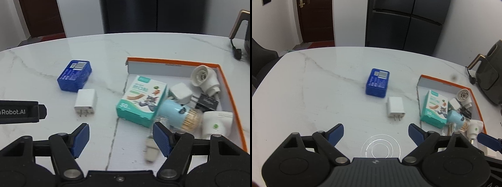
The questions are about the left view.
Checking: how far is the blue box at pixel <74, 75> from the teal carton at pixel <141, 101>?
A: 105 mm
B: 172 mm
B
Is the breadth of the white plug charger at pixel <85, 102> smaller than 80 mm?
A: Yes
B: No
A
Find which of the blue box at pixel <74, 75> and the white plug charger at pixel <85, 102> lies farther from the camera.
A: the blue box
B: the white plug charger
A
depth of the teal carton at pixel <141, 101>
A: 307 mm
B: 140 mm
A
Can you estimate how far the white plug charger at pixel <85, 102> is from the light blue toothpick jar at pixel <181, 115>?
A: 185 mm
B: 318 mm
A
